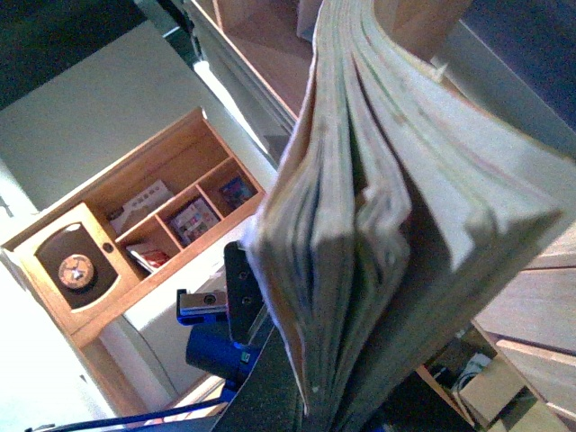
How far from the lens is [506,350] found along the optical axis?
2.043 ft

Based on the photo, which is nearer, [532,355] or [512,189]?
[512,189]

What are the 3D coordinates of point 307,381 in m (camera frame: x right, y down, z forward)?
(0.004, 0.029, 0.064)

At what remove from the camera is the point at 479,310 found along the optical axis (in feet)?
0.22

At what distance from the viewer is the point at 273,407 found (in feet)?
0.20

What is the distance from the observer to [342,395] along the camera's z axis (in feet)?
0.21

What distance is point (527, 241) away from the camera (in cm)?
6.0

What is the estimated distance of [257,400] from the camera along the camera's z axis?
6.2 centimetres

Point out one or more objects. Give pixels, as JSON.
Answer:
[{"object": "cardboard box", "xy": [490, 386]}, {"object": "wooden wall cabinet", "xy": [172, 225]}]

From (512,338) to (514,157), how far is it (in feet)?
2.27

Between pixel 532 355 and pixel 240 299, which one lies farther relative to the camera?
pixel 532 355

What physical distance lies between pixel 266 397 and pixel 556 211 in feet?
0.19

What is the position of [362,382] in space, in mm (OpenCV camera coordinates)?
(15, 32, 71)

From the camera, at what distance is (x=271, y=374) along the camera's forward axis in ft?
0.22

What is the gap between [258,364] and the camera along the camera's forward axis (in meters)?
0.07

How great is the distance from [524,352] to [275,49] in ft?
2.42

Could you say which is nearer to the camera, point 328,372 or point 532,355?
point 328,372

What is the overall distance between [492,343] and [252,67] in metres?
0.72
